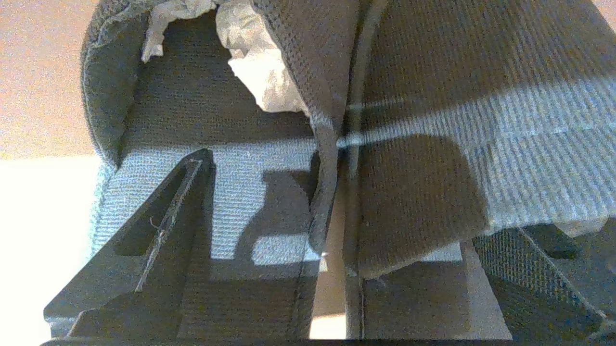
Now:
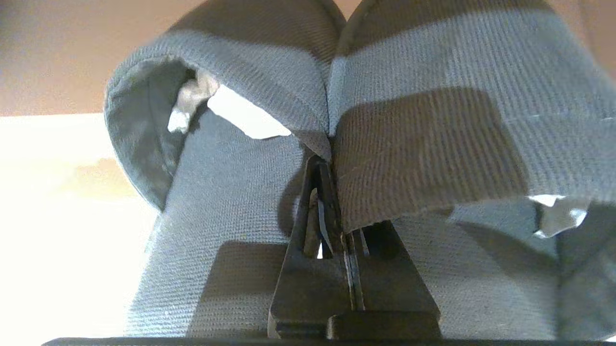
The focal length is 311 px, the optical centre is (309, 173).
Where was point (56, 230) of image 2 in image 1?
out of view
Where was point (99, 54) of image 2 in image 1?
out of view
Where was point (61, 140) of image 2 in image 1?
out of view
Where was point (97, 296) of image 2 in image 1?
out of view
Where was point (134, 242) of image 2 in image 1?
out of view
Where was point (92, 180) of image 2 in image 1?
out of view
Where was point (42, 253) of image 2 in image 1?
out of view
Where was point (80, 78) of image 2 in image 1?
out of view
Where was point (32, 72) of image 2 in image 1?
out of view
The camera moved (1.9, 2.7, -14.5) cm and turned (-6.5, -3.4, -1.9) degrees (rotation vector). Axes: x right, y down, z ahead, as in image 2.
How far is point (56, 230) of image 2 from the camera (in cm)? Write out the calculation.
Same point in image 1: out of view, so can't triangulate
Depth ≈ 31.6 cm
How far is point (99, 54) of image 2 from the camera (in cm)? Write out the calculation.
Same point in image 1: out of view, so can't triangulate
Depth ≈ 26.6 cm
